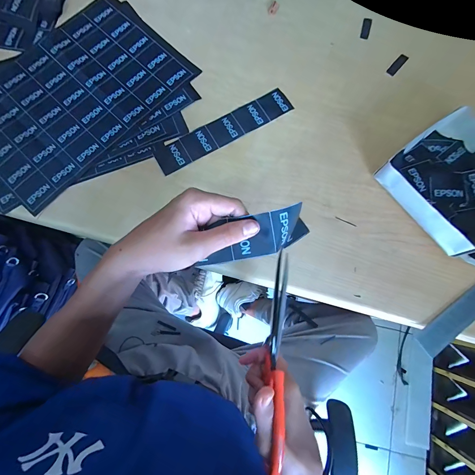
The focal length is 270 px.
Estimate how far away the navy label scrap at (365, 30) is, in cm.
39.6
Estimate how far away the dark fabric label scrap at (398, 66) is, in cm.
38.5
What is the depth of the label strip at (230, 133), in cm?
36.1
